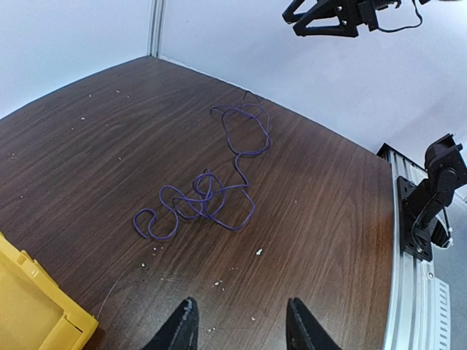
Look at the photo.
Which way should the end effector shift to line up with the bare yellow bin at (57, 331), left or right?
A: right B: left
B
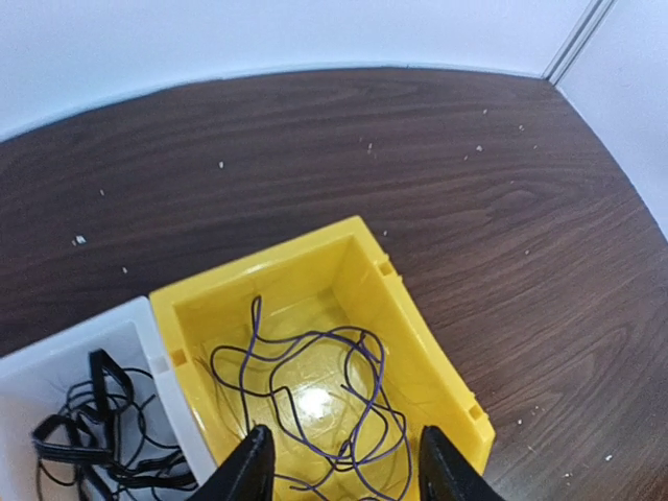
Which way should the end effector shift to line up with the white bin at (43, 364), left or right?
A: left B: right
A
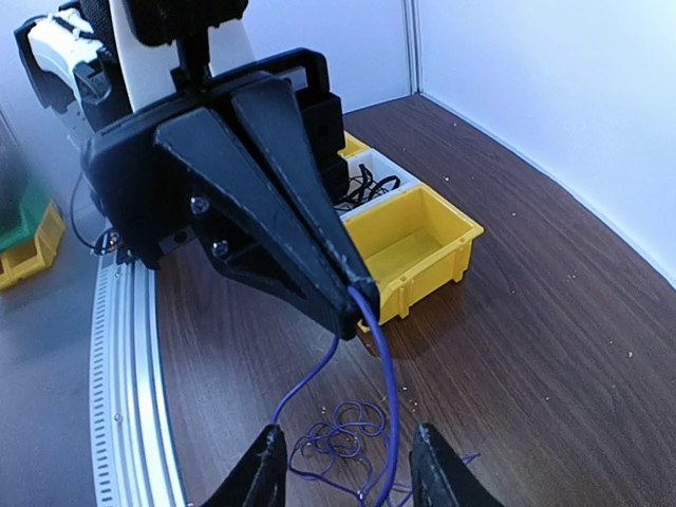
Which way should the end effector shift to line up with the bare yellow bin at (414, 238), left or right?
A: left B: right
B
